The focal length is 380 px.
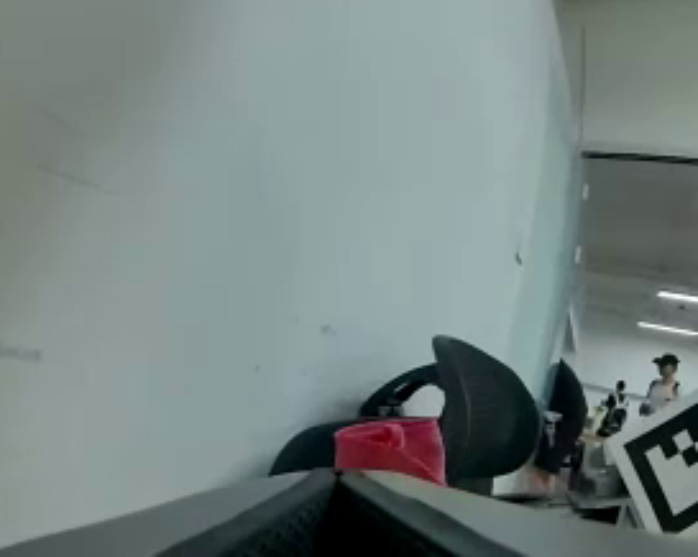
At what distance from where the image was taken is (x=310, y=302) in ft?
1.218

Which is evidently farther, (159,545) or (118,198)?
(118,198)

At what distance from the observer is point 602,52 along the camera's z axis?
1930mm

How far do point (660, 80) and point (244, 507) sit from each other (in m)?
2.726

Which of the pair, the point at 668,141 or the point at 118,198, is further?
the point at 668,141

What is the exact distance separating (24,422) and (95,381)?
5.0cm

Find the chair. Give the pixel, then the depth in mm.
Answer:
(464,412), 289 mm

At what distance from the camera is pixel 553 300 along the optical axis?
1.465 m

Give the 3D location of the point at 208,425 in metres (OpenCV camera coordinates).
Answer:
(-0.111, 0.117, 0.283)

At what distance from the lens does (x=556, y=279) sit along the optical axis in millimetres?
1481

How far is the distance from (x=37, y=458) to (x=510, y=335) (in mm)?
1096

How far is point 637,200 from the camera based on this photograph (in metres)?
3.580

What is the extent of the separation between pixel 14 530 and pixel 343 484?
23.3 cm

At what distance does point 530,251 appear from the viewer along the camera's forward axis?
1163mm

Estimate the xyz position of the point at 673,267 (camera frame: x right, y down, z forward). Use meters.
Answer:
(4.384, -0.164, 4.373)

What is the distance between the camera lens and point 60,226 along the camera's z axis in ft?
0.614

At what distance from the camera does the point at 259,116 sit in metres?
0.297
